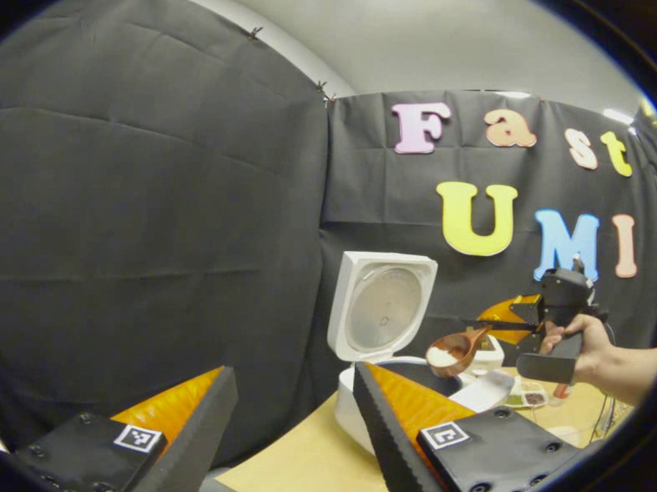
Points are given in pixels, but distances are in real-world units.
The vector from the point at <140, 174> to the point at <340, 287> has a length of 0.553 m.
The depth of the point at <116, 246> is 0.466 m.
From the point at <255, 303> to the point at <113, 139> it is 0.738 m.
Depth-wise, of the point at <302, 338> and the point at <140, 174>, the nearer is the point at <140, 174>.
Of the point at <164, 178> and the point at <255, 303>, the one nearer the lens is the point at <164, 178>.
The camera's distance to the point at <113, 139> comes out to 0.422 m.
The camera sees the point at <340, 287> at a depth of 0.495 m.
